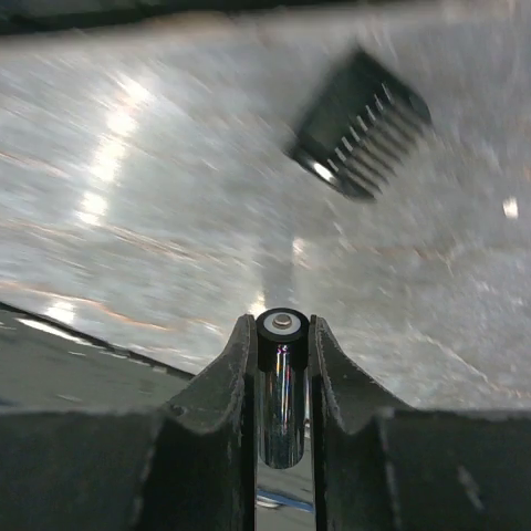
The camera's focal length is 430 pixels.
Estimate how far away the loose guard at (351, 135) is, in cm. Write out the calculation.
Real span ~ 5.1 cm
Edges: (318, 179), (397, 76)
Span in pixels = sqrt((397 - 318)**2 + (179 - 76)**2) = 130 px
Distance = focal length * real span / span in pixels = 430 * 5.1 / 130 = 16.9 cm
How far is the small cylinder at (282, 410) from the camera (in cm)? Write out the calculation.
Real span ~ 5.2 cm
Edges: (282, 308), (282, 468)
Span in pixels = 468 - 308 = 160 px
Distance = focal length * real span / span in pixels = 430 * 5.2 / 160 = 14.0 cm
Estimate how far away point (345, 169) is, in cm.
17.8
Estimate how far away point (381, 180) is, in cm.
18.8
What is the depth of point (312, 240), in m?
0.201
